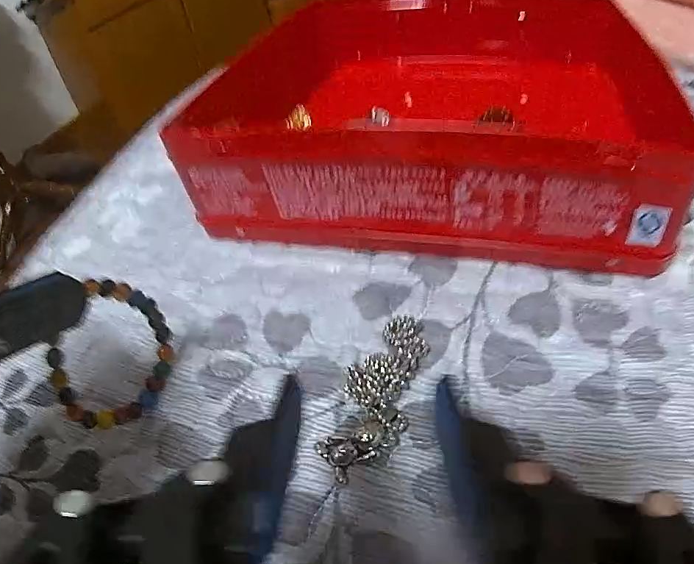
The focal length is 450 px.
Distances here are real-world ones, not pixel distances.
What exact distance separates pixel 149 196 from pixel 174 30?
1437mm

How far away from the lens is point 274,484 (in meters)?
0.08

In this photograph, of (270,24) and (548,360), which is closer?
(548,360)

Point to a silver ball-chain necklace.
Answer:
[377,399]

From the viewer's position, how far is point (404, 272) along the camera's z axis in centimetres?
20.1

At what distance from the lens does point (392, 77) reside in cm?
33.6

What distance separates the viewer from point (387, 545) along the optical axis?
12.7cm

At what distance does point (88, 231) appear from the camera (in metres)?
0.28

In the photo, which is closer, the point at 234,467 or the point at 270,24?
the point at 234,467

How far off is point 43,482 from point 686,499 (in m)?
0.26

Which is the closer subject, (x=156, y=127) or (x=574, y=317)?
(x=574, y=317)

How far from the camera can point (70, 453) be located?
16.8cm

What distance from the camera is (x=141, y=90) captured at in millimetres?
1373

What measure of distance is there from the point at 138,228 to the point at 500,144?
0.729 feet

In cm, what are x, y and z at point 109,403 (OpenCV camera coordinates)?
(-11.0, 5.6, 18.3)

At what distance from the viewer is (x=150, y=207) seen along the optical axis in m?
0.28

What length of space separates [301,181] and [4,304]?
12.8cm

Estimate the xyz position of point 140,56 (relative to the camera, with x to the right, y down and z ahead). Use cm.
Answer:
(-72.0, -77.1, 130.5)
